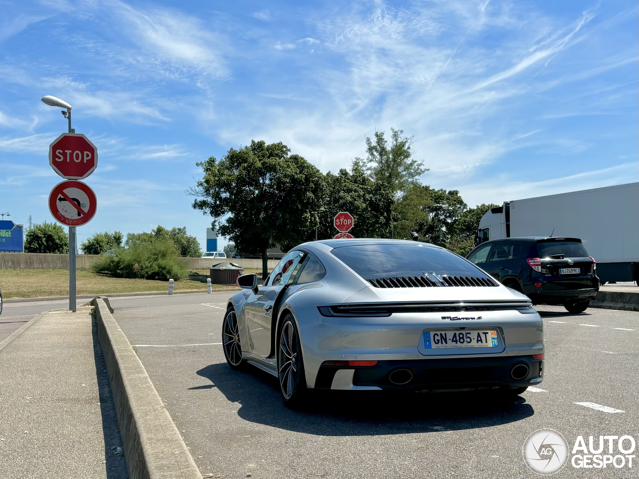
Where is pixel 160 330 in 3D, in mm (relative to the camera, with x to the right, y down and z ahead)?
(-2859, 1632, 11156)

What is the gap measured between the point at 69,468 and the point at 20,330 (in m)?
7.50

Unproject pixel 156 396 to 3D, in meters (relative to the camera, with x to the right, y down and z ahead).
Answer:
(-1.09, 1.05, 4.15)

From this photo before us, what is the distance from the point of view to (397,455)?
349cm

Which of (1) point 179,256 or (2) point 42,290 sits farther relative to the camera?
(1) point 179,256

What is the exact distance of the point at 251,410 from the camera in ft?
15.7

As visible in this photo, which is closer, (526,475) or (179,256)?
(526,475)

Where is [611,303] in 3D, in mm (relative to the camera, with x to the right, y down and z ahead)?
(7248, 1601, 15430)

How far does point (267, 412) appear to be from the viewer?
469 cm

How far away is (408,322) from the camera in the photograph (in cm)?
414

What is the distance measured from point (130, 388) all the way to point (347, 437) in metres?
1.55

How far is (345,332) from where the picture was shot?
4.18 meters

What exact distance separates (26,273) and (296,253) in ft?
120

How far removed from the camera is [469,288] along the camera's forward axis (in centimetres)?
457

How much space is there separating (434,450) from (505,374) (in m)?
0.99

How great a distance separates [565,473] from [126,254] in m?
37.6

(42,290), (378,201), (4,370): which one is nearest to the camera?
(4,370)

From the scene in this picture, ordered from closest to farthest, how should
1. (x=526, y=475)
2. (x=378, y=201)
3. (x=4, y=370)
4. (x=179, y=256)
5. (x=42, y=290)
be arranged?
(x=526, y=475)
(x=4, y=370)
(x=42, y=290)
(x=179, y=256)
(x=378, y=201)

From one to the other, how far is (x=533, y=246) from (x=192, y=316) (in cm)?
772

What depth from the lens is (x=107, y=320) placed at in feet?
30.5

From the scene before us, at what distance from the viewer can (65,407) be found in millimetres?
4992

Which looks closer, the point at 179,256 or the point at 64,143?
the point at 64,143

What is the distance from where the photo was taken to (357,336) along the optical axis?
415cm
